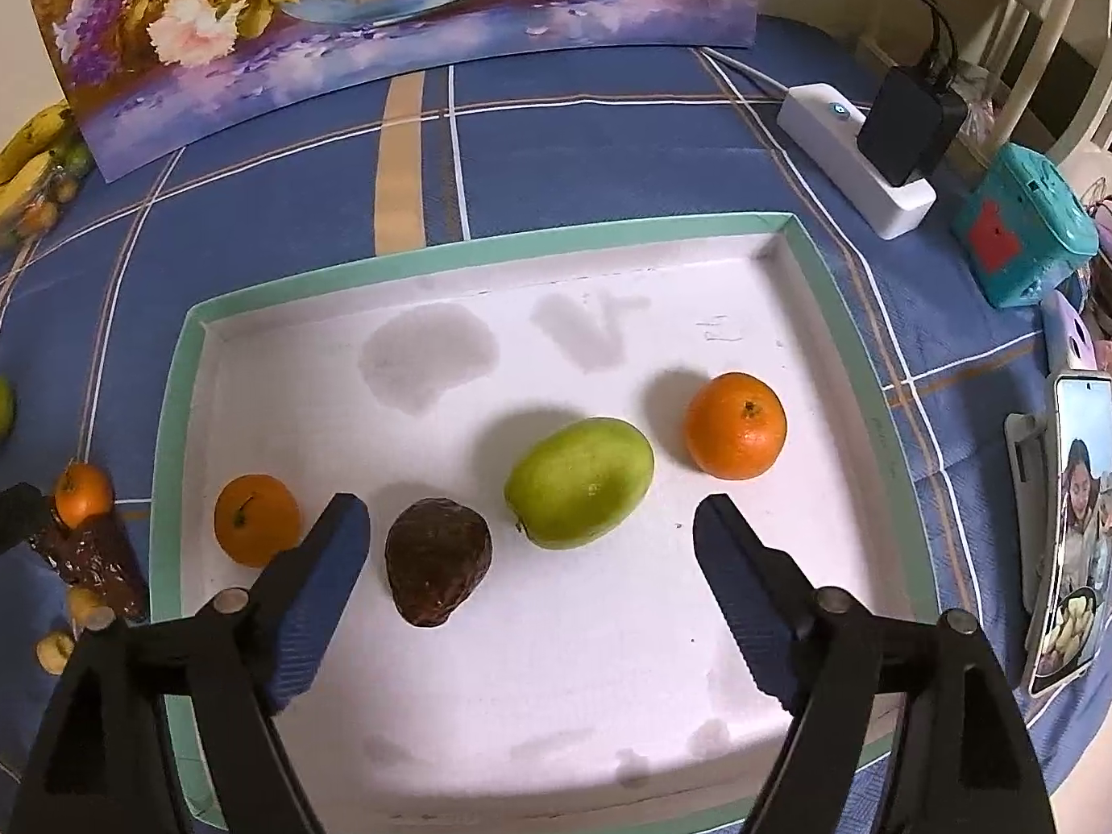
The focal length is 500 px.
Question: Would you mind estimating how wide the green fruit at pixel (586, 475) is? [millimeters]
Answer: Approximately 48 mm.

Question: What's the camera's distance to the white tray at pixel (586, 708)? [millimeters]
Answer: Approximately 142 mm.

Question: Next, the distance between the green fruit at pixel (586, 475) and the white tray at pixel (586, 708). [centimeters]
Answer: Approximately 8.7 cm.

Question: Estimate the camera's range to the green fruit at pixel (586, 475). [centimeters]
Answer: Approximately 14.6 cm.

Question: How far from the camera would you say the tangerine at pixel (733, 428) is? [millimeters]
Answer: Approximately 155 mm.

